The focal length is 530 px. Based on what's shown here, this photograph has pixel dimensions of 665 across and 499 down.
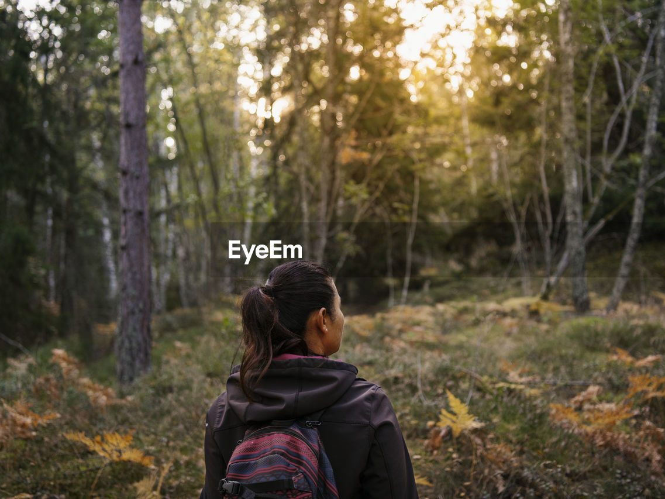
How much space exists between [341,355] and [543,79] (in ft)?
37.2

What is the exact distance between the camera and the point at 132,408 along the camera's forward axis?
5.81 metres

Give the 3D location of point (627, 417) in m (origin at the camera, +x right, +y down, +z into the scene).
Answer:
(2.54, 1.45, 4.59)

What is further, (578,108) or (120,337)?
(578,108)

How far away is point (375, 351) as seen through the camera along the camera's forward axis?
25.4ft

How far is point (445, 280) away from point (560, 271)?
5.70 m

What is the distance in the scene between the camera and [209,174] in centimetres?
2606

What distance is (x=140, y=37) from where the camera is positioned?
304 inches

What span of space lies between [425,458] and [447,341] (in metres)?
4.69

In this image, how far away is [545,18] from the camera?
505 inches

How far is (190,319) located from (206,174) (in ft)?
42.9

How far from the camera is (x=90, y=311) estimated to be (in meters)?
14.5

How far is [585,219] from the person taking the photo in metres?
11.6

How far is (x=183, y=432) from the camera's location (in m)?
5.06

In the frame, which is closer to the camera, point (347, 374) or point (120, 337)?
point (347, 374)

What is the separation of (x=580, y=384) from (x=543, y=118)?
29.5 ft

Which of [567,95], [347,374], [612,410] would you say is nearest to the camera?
[347,374]

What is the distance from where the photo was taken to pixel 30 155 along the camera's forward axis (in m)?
11.8

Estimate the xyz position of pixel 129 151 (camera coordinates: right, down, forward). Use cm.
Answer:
(-292, -142, 753)

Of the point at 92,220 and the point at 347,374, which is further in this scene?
the point at 92,220

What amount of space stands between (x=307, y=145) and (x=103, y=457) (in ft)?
38.5

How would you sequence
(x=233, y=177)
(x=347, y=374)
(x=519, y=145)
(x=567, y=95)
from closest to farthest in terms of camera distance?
(x=347, y=374) < (x=233, y=177) < (x=567, y=95) < (x=519, y=145)

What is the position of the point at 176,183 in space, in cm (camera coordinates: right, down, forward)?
(-766, -324, 2568)
